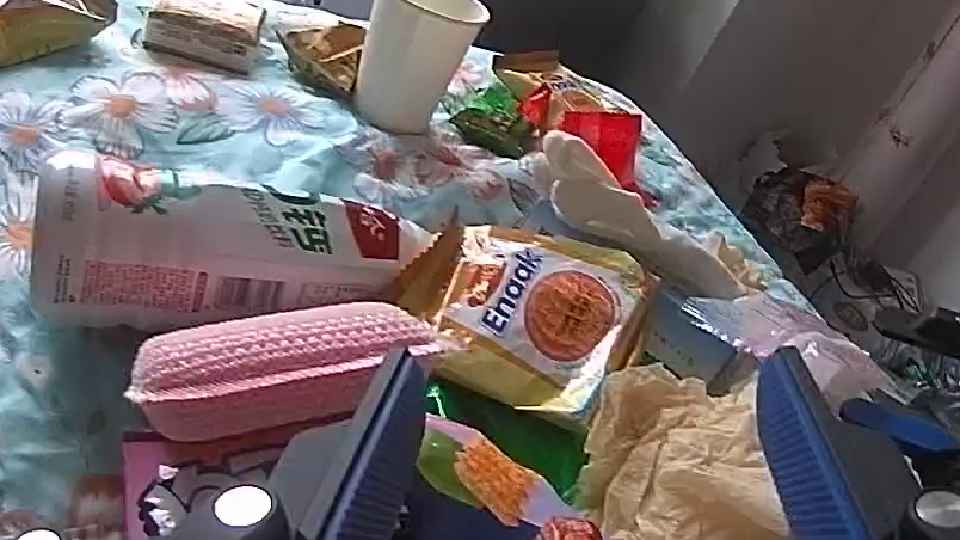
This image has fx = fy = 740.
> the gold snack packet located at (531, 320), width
10.0 cm
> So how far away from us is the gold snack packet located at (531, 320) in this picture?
28.6 cm
